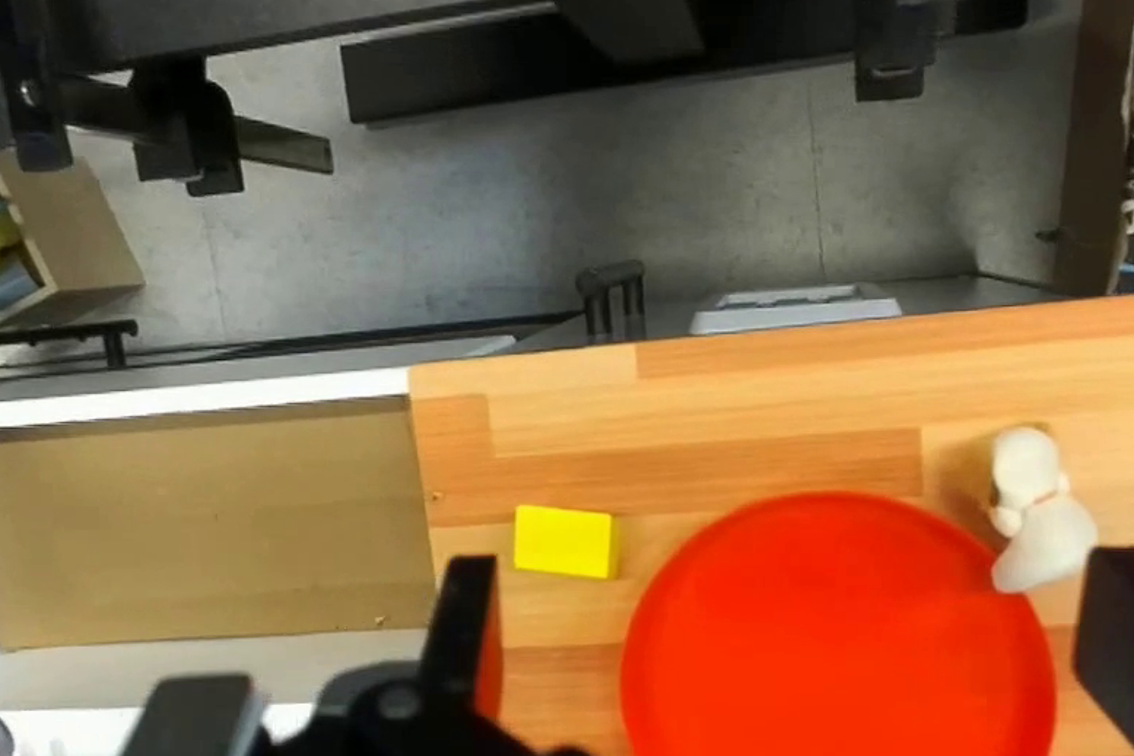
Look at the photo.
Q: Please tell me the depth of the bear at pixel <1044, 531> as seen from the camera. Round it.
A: 42cm
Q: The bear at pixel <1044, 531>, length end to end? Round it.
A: 6cm
